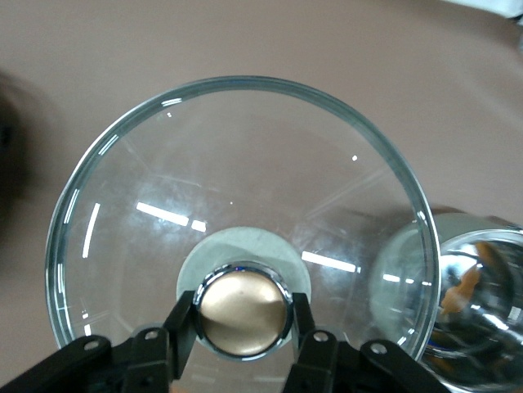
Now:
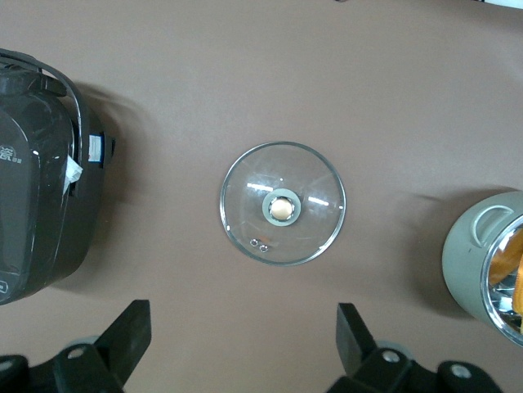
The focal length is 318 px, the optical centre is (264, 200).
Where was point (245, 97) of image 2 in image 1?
[159, 88]
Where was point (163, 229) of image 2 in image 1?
hidden
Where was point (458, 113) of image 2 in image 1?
[396, 119]
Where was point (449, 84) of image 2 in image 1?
[388, 86]
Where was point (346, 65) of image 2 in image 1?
[273, 58]
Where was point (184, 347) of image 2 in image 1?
hidden
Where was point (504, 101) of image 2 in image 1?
[448, 108]
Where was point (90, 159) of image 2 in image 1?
out of view
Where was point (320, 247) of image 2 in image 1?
hidden
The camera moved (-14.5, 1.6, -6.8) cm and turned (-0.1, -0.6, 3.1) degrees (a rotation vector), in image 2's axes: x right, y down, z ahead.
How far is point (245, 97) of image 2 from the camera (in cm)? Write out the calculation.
In image 1: (159, 88)
Lens distortion: small
Corrected for the turn = (159, 88) rotated by (0.1, 0.6, -3.1) degrees = (157, 94)
Shift in x = 157 − 245 = -88 px
Pixels from centre = 157 − 264 = -107 px
Depth = (focal length × move right − pixels from centre × move ahead) / shift = (318 × (-14.5) − (-107) × (-6.8)) / (-88) = (-4611 − 727.6) / (-88) = -5338.6 / (-88) = 60.7 cm
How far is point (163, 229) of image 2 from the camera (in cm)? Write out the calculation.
In image 1: hidden, so can't triangulate
Depth ≈ 63.0 cm
